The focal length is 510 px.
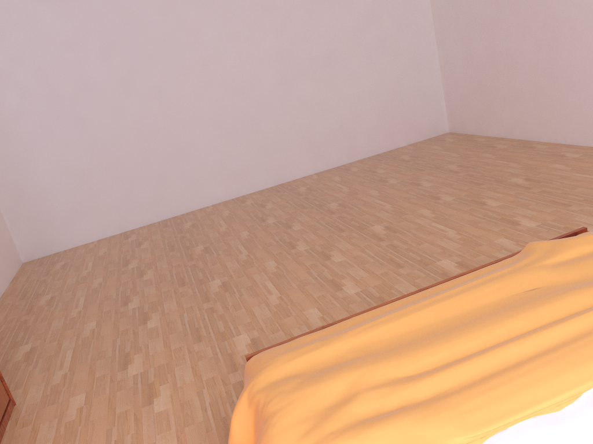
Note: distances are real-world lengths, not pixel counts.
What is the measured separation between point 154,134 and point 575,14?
144 inches

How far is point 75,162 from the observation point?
472 cm

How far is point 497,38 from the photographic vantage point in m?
4.67

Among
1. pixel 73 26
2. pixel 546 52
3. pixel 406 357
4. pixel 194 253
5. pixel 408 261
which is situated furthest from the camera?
pixel 73 26

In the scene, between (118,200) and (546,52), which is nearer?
(546,52)

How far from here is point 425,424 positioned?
1.15 meters

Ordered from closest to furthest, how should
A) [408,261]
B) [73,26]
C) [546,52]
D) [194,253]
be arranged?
[408,261], [194,253], [546,52], [73,26]

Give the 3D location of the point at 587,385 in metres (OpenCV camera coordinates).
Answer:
(0.67, 0.38, 1.19)

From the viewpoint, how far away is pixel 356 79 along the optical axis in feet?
17.6

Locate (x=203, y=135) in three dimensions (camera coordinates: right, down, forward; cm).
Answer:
(-91, -85, 502)

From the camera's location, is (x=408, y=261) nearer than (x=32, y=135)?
Yes

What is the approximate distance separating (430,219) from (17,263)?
143 inches

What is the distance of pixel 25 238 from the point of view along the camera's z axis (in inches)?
186

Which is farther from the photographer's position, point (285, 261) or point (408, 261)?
point (285, 261)

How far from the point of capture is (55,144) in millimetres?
4634

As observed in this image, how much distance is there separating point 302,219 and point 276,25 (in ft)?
7.08

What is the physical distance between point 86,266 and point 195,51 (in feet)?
7.24

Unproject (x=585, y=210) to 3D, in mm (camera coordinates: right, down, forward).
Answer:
(1649, -68, 2933)

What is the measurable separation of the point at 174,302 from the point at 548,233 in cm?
214

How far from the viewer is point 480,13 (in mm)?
4771

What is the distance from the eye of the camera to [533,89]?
446 centimetres

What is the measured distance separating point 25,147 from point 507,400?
15.0 ft

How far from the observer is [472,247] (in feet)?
9.21
